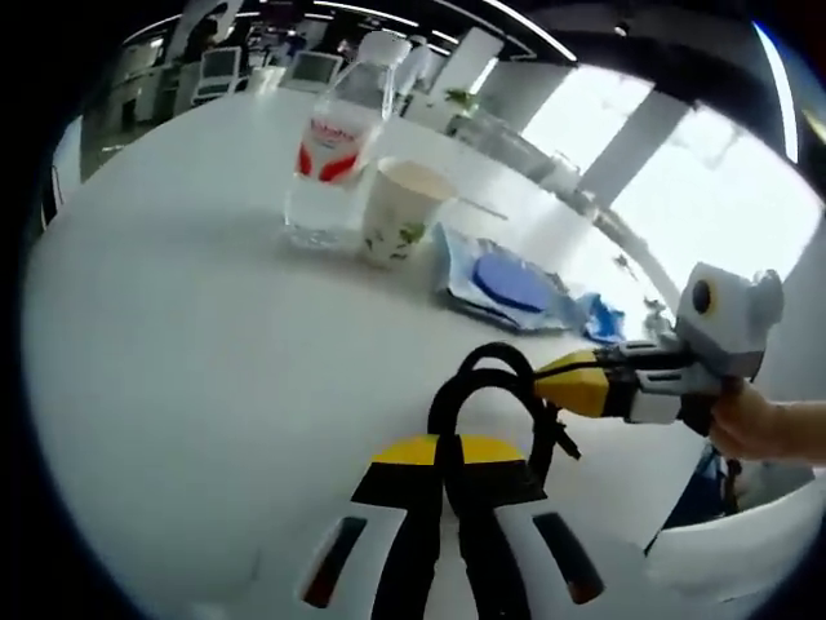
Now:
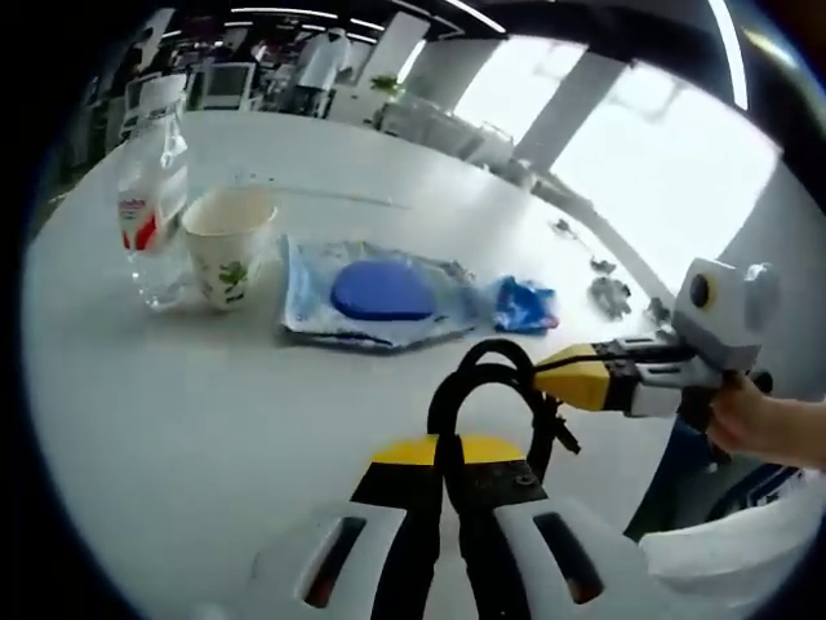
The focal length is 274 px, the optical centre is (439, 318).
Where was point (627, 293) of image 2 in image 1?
hidden
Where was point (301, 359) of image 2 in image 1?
[454, 322]
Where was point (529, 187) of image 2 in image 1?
[592, 220]
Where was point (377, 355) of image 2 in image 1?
[509, 332]
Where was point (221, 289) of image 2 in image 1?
[393, 244]
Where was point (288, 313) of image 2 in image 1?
[451, 280]
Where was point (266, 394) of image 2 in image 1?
[427, 344]
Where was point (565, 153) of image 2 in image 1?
[627, 190]
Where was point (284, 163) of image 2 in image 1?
[400, 155]
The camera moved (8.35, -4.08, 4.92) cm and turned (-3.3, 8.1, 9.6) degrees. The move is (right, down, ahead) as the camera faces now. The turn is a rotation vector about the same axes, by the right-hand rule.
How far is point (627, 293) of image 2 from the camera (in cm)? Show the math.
Match in image 1: hidden, so can't triangulate
Estimated depth: about 89.7 cm
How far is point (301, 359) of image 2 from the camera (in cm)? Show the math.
Match in image 1: (454, 322)
Lens distortion: too large to triangulate
Estimated depth: about 18.7 cm
